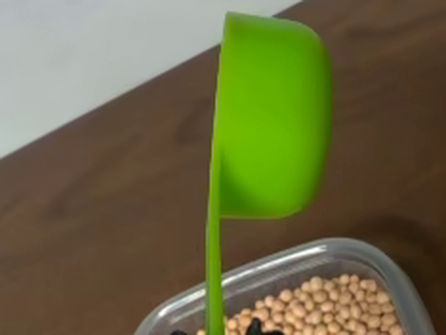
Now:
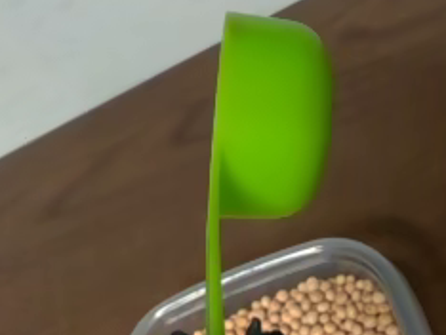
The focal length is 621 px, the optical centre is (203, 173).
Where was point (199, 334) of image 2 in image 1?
[202, 333]
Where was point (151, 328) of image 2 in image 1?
[155, 327]
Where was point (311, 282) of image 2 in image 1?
[315, 282]
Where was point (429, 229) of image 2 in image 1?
[433, 229]
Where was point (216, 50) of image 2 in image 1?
[217, 50]
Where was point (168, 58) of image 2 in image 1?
[171, 57]
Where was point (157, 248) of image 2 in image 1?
[160, 247]
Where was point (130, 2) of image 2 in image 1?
[133, 2]
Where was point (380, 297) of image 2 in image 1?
[384, 297]
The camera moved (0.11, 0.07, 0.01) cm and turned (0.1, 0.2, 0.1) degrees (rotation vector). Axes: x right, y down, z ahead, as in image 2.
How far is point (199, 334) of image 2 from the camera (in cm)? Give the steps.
Same point in image 1: (202, 333)
Lens distortion: small
With the camera's turn undone = (202, 333) rotated by (-0.1, -0.2, -0.1) degrees = (200, 334)
Parallax in x = 200 - 199 = 1 px, too small to triangulate
Estimated depth ~ 35.6 cm
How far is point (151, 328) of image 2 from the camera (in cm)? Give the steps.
Same point in image 1: (155, 327)
Lens distortion: small
With the camera's turn undone = (155, 327) rotated by (-0.1, -0.2, -0.1) degrees = (153, 328)
Parallax in x = 153 - 151 = 2 px, too small to triangulate
Estimated depth ~ 34.9 cm
